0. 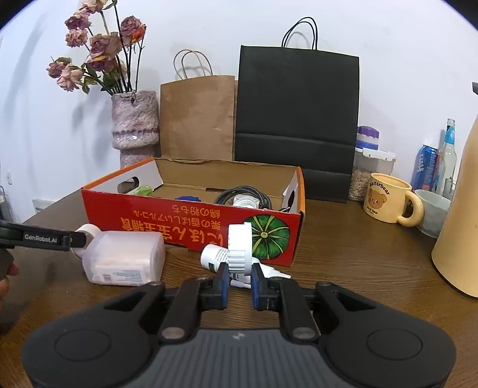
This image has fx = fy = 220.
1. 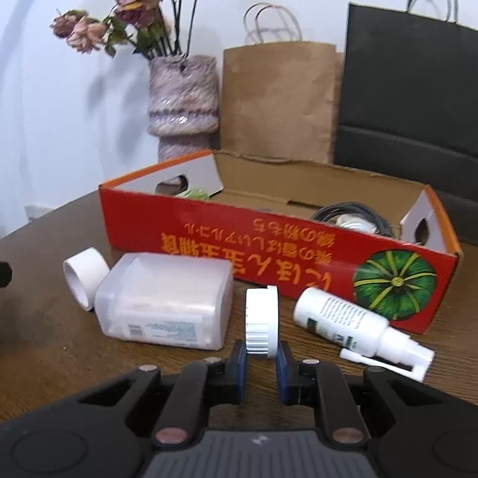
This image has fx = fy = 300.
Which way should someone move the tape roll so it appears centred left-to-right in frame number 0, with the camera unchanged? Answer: Right.
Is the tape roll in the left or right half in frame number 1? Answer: Left.
